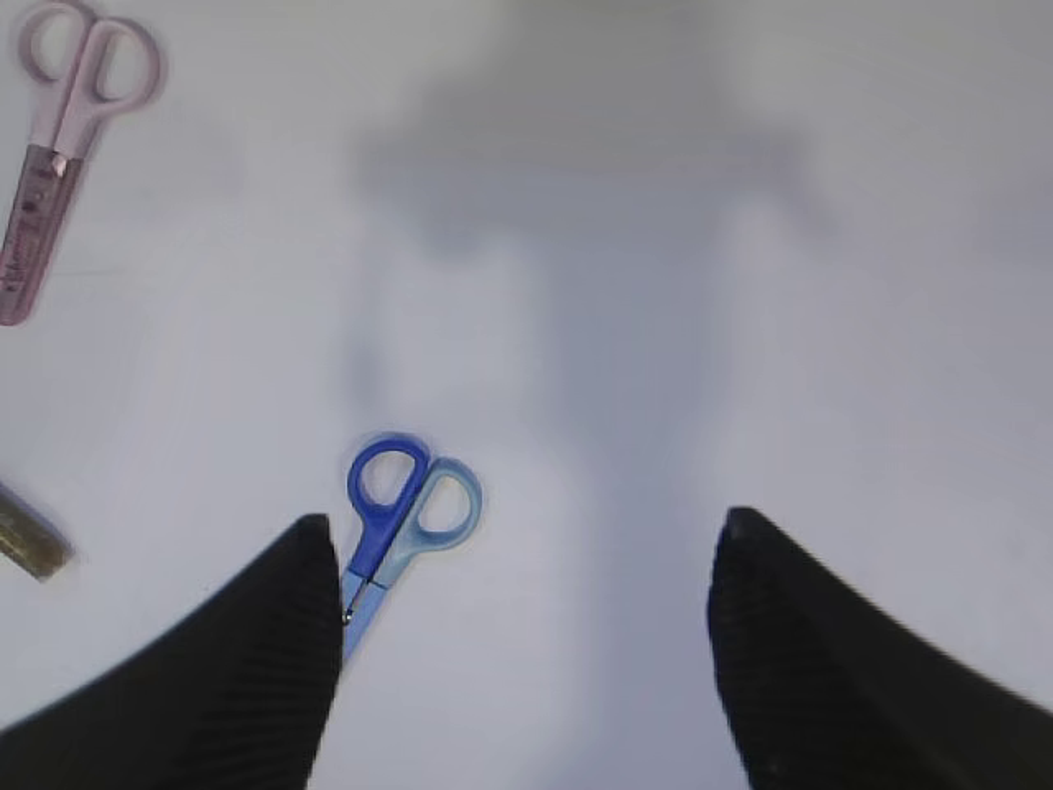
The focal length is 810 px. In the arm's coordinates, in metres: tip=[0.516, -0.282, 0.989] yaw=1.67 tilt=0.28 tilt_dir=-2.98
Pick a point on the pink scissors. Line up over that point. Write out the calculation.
Pink scissors: pixel (71, 102)
Where the gripper would land: (522, 355)
Error right in the picture: about -0.168 m
Error up in the picture: about 0.095 m
Picture right, in the arm's axes = (cos(yaw), sin(yaw)) = (cos(1.67), sin(1.67)) = (-0.099, 0.995)
Picture up, in the arm's axes = (-sin(yaw), cos(yaw)) = (-0.995, -0.099)
Move = error right * picture right + error up * picture up = -0.168 * (-0.099, 0.995) + 0.095 * (-0.995, -0.099) = (-0.078, -0.177) m
Goal = tip + move = (0.516, -0.282) + (-0.078, -0.177) = (0.438, -0.459) m
Distance to move = sqrt((-0.078)^2 + (-0.177)^2) = 0.193 m
Lined up to begin with (within 0.02 m)? 0.193 >= 0.02, so no
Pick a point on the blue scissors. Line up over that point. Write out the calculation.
Blue scissors: pixel (392, 539)
Where the gripper would land: (522, 355)
Error right in the picture: about -0.050 m
Error up in the picture: about -0.071 m
Picture right, in the arm's axes = (cos(yaw), sin(yaw)) = (cos(1.67), sin(1.67)) = (-0.099, 0.995)
Picture up, in the arm's axes = (-sin(yaw), cos(yaw)) = (-0.995, -0.099)
Move = error right * picture right + error up * picture up = -0.050 * (-0.099, 0.995) + (-0.071) * (-0.995, -0.099) = (0.076, -0.043) m
Goal = tip + move = (0.516, -0.282) + (0.076, -0.043) = (0.592, -0.325) m
Distance to move = sqrt(0.076^2 + (-0.043)^2) = 0.087 m
Lined up to begin with (within 0.02 m)? 0.087 >= 0.02, so no
